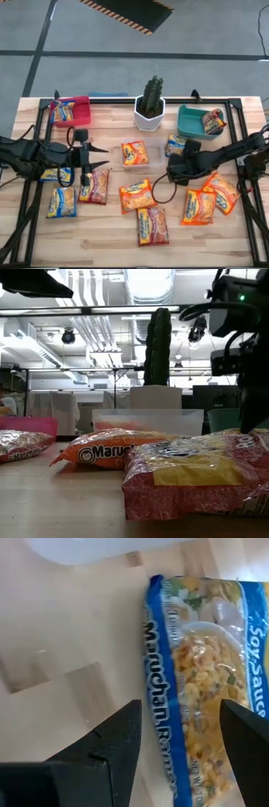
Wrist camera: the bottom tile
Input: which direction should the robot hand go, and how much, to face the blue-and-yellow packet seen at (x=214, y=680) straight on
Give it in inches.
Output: Right by 0.6 in and up by 0.3 in
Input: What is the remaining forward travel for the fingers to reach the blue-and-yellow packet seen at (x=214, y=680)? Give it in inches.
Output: 0.9 in
